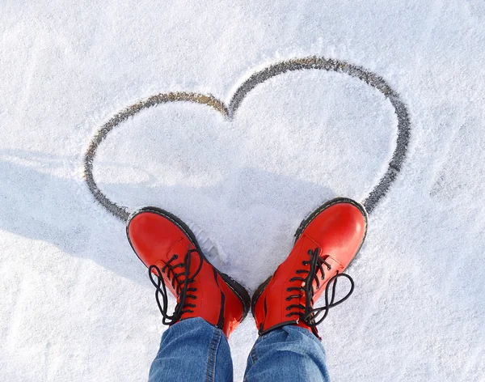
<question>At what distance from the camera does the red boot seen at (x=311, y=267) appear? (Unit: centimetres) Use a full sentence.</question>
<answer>The red boot seen at (x=311, y=267) lies at roughly 83.1 centimetres from the camera.</answer>
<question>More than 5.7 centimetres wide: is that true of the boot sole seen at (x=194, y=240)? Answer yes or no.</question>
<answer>Yes</answer>
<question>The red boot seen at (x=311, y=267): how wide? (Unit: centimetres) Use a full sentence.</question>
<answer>To grasp the red boot seen at (x=311, y=267), the gripper must open about 11.8 centimetres.</answer>
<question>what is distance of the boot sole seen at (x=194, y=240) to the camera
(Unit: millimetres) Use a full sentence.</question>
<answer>The boot sole seen at (x=194, y=240) sits 882 millimetres from the camera.</answer>
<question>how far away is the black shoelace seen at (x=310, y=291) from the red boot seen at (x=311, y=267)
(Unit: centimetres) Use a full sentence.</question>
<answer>Measured point to point, the red boot seen at (x=311, y=267) and the black shoelace seen at (x=310, y=291) are 3.8 centimetres apart.</answer>
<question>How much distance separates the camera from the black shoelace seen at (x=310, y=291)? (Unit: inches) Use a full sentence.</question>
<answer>The range from the camera to the black shoelace seen at (x=310, y=291) is 32.6 inches.</answer>
